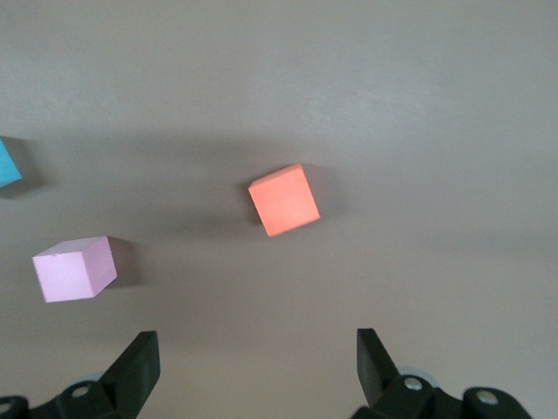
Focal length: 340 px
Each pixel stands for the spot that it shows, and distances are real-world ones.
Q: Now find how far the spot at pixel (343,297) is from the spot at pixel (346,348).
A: They're about 8.1 centimeters apart.
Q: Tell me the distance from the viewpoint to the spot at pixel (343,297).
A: Roughly 45.9 centimeters from the viewpoint.
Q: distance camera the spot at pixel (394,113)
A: Approximately 40.1 centimeters.
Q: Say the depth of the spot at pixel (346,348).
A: 47.8 centimeters.
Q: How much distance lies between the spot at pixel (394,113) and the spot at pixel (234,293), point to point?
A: roughly 31.1 centimeters
